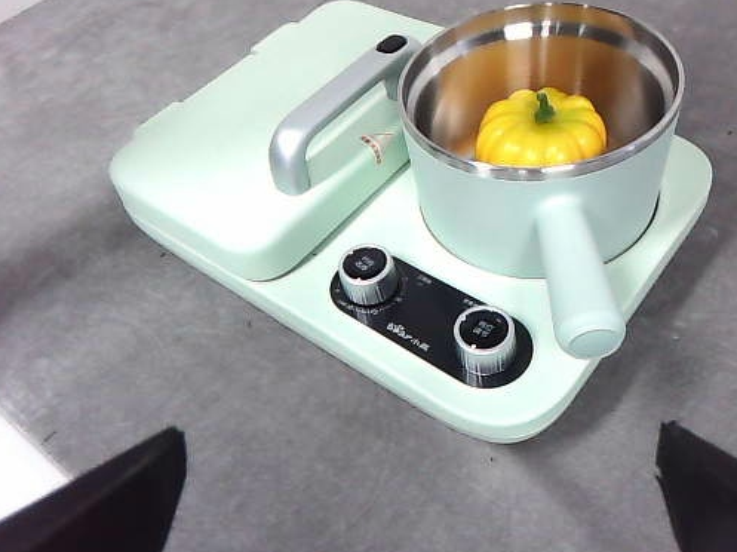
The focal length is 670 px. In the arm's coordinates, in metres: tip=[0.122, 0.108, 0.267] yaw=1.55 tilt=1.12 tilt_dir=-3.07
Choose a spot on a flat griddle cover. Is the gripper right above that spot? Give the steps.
Flat griddle cover: at (246, 155)
Going straight down, the gripper lands: below the image
Gap right in the image ≈ -0.143 m
Gap up in the image ≈ 0.304 m
Image right, in the arm's axes = (cos(yaw), sin(yaw)) = (cos(1.55), sin(1.55)) = (0.021, 1.000)
Image up, in the arm's axes = (-sin(yaw), cos(yaw)) = (-1.000, 0.021)
Move = gap right × image right + gap up × image up = -0.143 × (0.021, 1.000) + 0.304 × (-1.000, 0.021) = (-0.307, -0.137) m
Target = tip + move = (0.122, 0.108) + (-0.307, -0.137) = (-0.185, -0.029) m
Distance to move = √((-0.307)² + (-0.137)²) = 0.336 m
Lined up (within 0.02 m)? 0.336 ≥ 0.02, so no
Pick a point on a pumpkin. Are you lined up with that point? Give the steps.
Pumpkin: at (541, 128)
Going straight down, the gripper lands: below the image
Gap right in the image ≈ 0.048 m
Gap up in the image ≈ 0.278 m
Image right, in the arm's axes = (cos(yaw), sin(yaw)) = (cos(1.55), sin(1.55)) = (0.021, 1.000)
Image up, in the arm's axes = (-sin(yaw), cos(yaw)) = (-1.000, 0.021)
Move = gap right × image right + gap up × image up = 0.048 × (0.021, 1.000) + 0.278 × (-1.000, 0.021) = (-0.277, 0.054) m
Target = tip + move = (0.122, 0.108) + (-0.277, 0.054) = (-0.155, 0.162) m
Distance to move = √((-0.277)² + 0.054²) = 0.282 m
Lined up (within 0.02 m)? 0.282 ≥ 0.02, so no
